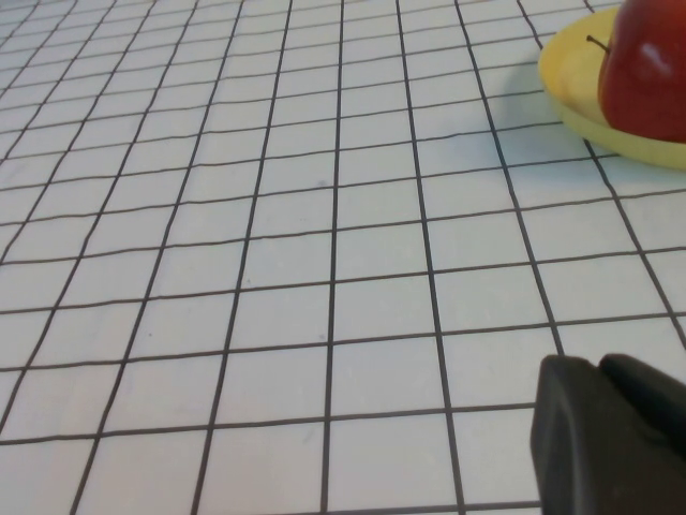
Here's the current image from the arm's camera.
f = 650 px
[INFO] farther from lens, the spot at pixel (300, 131) or the spot at pixel (597, 285): spot at pixel (300, 131)
[INFO] farther from lens, the spot at pixel (447, 339) or the spot at pixel (88, 62): spot at pixel (88, 62)
[INFO] farther from lens, the spot at pixel (273, 250) or the spot at pixel (174, 467): spot at pixel (273, 250)
[INFO] depth at the spot at pixel (449, 163) (meters): 0.38
[INFO] est. distance the spot at pixel (597, 285) to the spot at pixel (273, 250) (meters): 0.16
[INFO] distance from the spot at pixel (174, 467) to the spot at pixel (447, 339) (meters): 0.13
